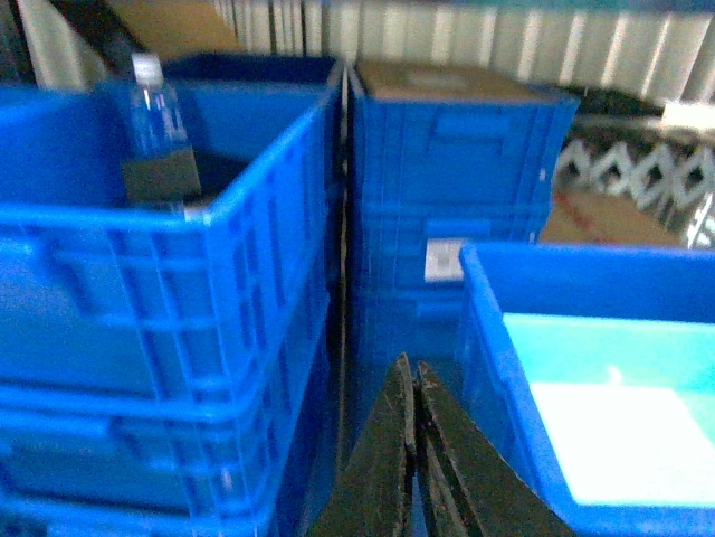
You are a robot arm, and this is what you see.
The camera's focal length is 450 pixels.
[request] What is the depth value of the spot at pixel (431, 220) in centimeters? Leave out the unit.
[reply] 69
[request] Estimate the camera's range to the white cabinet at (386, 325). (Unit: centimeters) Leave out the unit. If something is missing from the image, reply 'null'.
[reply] null
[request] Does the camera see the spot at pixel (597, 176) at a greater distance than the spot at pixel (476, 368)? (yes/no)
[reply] yes
